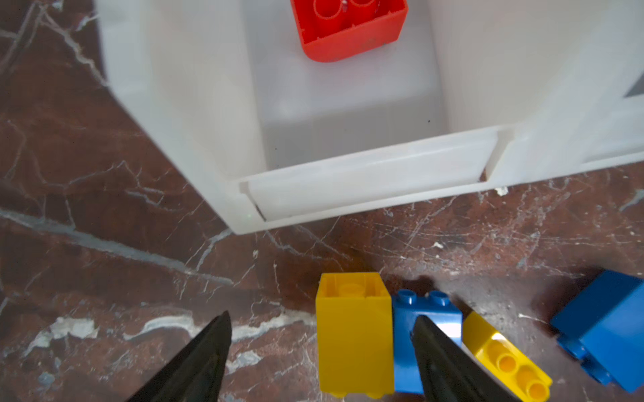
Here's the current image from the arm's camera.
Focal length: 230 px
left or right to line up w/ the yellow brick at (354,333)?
Right
